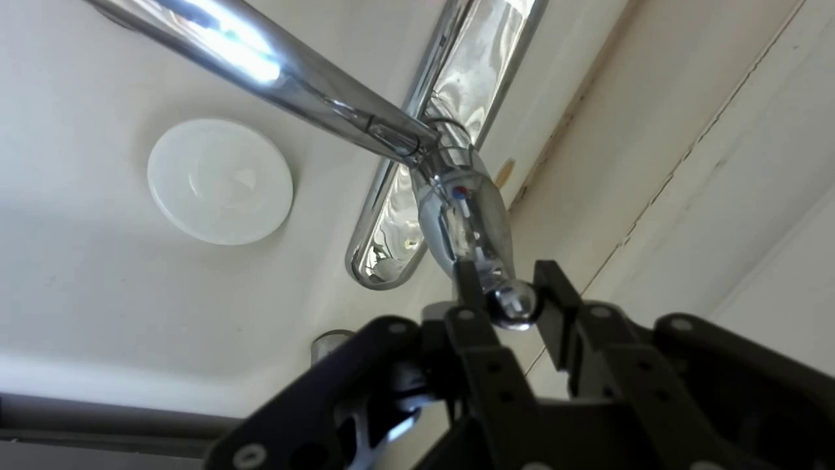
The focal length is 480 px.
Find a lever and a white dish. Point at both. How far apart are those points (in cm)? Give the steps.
Lever: at (464, 215), depth ≈ 23.4 cm
White dish: at (220, 181), depth ≈ 48.3 cm
Offset across the image ≈ 22.8 cm
Depth offset = 48.3 − 23.4 = 24.9 cm
Total distance = √(offset across the image² + depth offset²) = √(22.8² + 24.9²) = 33.8 cm
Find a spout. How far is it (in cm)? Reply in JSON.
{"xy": [280, 75], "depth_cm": 18.4}
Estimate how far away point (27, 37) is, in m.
0.42
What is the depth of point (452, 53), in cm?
29.1
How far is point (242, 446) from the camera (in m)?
0.08
